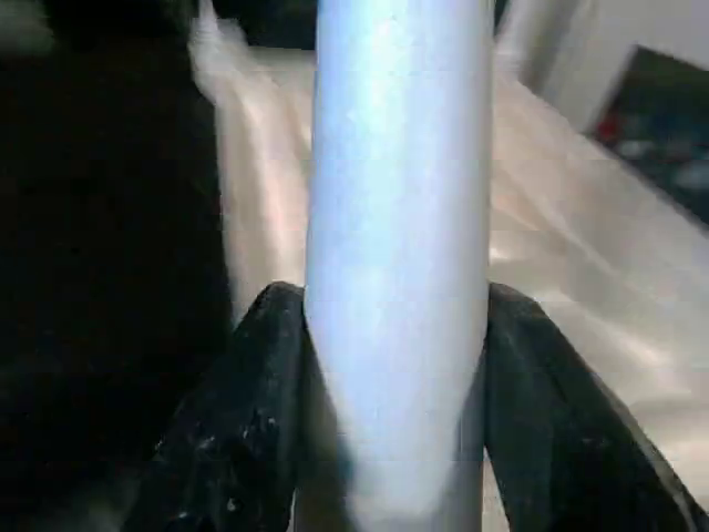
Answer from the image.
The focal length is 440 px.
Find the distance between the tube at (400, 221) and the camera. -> 8.0 cm
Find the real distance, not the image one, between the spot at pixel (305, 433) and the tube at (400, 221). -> 4.5 cm
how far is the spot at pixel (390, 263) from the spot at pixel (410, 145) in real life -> 2.2 cm
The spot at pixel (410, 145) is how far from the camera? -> 8.0 cm
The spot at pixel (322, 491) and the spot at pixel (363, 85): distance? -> 7.8 cm
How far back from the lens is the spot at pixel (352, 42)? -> 8.4 cm
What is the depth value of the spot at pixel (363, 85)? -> 8.3 cm
